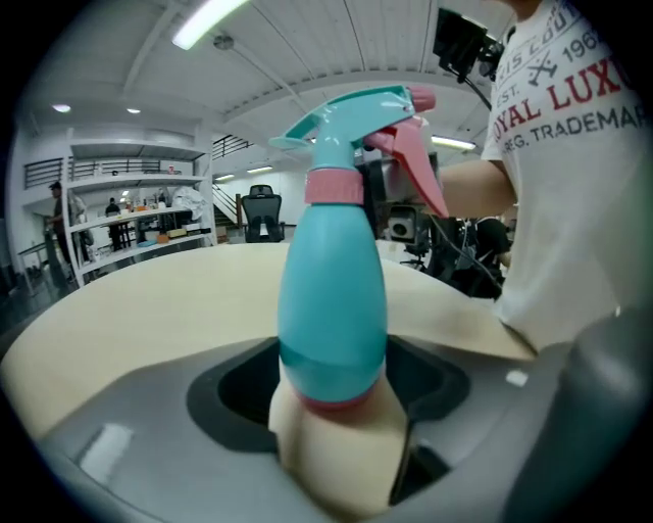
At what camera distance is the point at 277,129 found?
277.6 cm

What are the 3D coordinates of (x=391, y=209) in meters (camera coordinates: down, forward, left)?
(-0.064, 0.178, -0.076)

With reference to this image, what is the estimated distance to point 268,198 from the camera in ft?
5.810

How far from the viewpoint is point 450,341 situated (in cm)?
15.6

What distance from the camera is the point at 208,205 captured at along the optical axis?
1.915 metres

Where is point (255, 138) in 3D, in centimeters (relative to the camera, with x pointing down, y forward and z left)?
(-293.1, 287.2, 177.2)

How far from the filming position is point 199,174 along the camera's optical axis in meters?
1.829

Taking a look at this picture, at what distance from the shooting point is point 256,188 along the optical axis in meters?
1.720

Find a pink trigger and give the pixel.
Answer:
(412, 169)

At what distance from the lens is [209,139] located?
1832 millimetres

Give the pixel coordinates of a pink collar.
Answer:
[333,187]

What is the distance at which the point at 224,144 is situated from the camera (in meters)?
4.359
